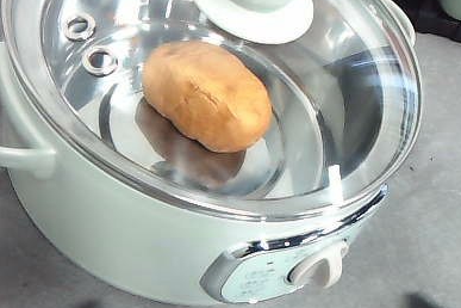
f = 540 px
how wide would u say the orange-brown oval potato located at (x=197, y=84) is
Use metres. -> around 0.061 metres
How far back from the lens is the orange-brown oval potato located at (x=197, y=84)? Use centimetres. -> around 34.1 centimetres
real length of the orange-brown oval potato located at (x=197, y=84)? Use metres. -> around 0.090 metres
